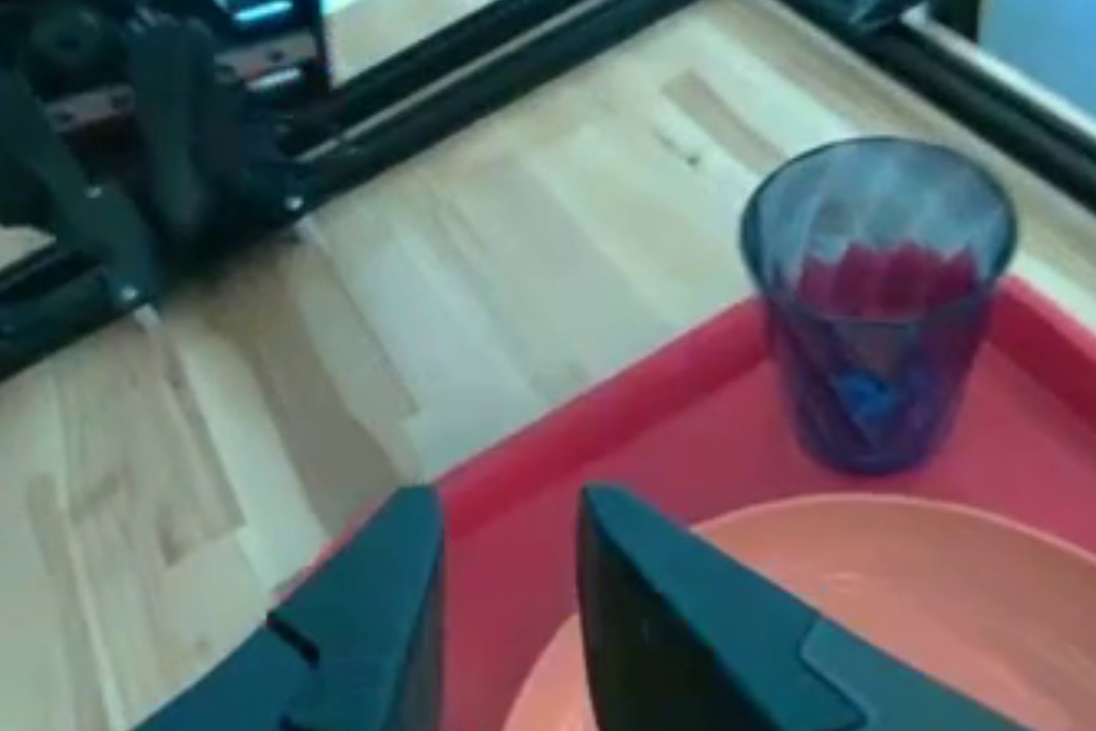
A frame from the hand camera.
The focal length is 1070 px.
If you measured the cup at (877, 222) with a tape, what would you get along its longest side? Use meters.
0.124 meters
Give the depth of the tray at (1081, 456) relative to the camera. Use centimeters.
41.5 centimeters
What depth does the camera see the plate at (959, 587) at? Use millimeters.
384 millimeters
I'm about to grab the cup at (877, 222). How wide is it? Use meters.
0.082 meters
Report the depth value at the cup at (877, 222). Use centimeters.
40.5 centimeters
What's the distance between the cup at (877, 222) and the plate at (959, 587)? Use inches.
5.4 inches
